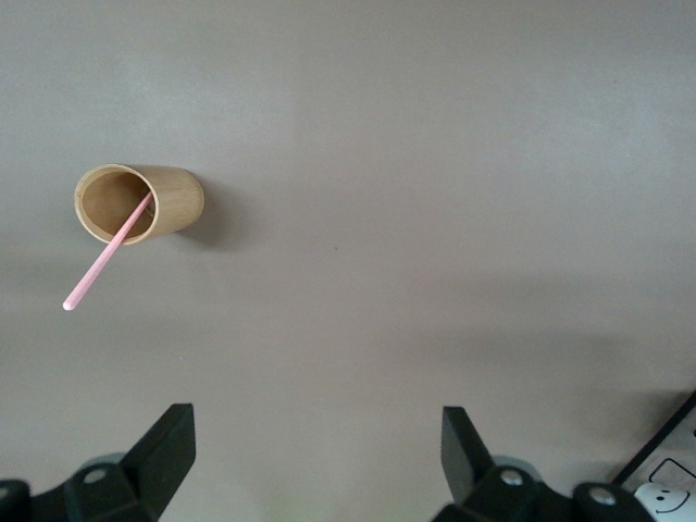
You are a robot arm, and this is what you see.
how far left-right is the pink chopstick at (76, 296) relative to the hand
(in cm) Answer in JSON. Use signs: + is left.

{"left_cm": 21.9}

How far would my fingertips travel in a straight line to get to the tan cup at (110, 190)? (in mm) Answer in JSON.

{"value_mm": 405}

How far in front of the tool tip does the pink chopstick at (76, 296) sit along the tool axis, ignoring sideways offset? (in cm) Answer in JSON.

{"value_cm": 19.3}

